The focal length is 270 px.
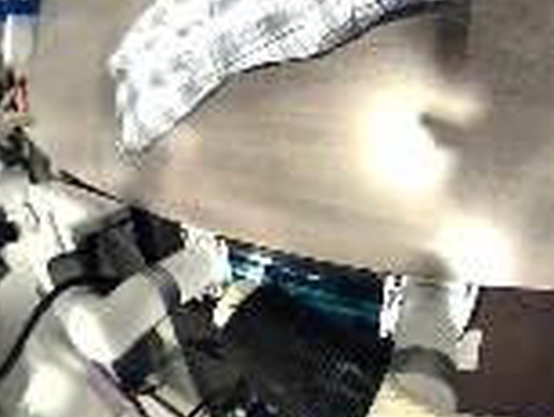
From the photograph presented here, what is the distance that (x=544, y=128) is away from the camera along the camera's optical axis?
0.172 m

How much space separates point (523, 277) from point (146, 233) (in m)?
2.254

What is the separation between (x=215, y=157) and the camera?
0.392 meters

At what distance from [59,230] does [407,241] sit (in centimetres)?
262.4

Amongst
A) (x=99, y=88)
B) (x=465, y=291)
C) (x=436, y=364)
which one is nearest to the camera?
(x=436, y=364)

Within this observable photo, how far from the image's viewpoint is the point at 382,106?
252 mm

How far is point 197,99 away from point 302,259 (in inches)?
12.43

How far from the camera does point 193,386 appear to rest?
9.254 feet

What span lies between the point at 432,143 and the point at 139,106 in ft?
1.364

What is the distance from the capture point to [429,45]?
20.7 cm

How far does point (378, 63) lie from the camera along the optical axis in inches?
9.39

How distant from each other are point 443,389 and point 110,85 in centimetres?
73.4

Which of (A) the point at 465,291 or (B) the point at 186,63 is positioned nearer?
(B) the point at 186,63

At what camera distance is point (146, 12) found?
0.355 m

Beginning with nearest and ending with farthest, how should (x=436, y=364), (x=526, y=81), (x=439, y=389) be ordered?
(x=526, y=81) < (x=439, y=389) < (x=436, y=364)

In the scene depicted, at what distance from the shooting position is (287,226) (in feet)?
1.192

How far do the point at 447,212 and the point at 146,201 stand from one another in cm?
52.0

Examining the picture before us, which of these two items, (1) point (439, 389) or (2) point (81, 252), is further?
(2) point (81, 252)

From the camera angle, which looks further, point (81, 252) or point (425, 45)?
point (81, 252)

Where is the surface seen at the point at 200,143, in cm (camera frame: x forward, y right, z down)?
(39.8, -11.5, -9.6)

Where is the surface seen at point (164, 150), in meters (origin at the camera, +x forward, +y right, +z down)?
(0.450, -0.194, -0.097)

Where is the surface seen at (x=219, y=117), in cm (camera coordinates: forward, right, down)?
(36.5, -8.2, -12.4)

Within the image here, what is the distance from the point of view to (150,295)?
0.452m
